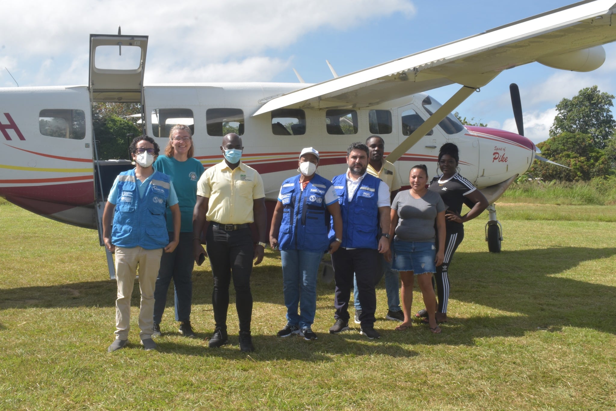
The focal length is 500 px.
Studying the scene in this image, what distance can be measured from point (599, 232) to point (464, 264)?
7651 mm

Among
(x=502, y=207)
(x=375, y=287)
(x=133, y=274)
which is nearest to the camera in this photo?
(x=133, y=274)

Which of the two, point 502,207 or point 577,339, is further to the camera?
point 502,207

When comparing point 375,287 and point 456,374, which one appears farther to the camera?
point 375,287

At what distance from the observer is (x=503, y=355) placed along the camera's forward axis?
15.1 feet

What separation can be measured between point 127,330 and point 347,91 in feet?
14.7

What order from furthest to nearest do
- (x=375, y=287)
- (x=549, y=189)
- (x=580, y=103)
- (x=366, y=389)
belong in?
1. (x=580, y=103)
2. (x=549, y=189)
3. (x=375, y=287)
4. (x=366, y=389)

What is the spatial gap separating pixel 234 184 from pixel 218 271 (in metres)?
0.82

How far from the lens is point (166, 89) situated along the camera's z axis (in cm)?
785

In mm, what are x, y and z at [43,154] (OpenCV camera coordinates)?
(-3747, -728, 7062)

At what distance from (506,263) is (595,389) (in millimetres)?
6276

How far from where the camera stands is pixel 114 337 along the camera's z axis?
5.05 metres

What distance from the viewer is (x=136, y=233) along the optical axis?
4.43 metres

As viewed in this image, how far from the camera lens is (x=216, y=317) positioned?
4.82 metres

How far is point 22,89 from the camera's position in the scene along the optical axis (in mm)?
7133

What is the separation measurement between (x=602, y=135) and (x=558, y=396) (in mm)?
62322

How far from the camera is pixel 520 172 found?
1048cm

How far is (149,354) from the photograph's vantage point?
4543 mm

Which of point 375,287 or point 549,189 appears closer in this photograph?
point 375,287

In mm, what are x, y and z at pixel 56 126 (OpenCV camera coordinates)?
(-3598, -1125, 7148)

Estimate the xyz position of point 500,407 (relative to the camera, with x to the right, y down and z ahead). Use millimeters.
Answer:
(1373, 1441, 3564)

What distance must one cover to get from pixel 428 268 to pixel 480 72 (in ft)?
10.1

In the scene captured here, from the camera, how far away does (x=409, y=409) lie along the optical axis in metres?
3.52
